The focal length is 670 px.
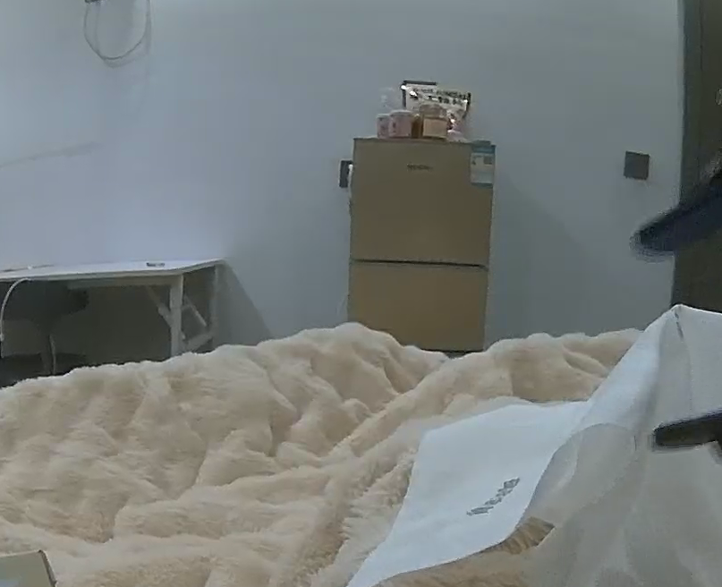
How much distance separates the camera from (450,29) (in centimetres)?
234.6

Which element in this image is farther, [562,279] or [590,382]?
[562,279]

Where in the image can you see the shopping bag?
(594, 494)

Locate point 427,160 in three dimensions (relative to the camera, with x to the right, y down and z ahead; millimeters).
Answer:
(182, -387, 1913)

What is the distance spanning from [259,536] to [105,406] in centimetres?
39.1

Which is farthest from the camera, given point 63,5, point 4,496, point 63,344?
point 63,5

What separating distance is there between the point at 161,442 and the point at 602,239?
6.141ft

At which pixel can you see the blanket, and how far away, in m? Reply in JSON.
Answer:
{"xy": [138, 458], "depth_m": 0.855}

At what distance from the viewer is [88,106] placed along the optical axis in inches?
98.96

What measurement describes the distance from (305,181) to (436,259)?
718 millimetres

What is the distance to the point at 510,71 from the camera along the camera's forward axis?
2.333 m

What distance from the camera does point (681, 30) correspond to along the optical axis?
7.355ft

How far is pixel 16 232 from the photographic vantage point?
2.573 metres

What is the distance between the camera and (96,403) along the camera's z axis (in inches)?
36.40

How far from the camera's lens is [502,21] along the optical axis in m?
2.324

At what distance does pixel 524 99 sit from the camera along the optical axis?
91.88 inches

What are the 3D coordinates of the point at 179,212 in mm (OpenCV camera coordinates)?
(-683, -325, 2483)

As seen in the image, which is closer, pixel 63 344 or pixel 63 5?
pixel 63 344

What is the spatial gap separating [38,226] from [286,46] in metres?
1.213
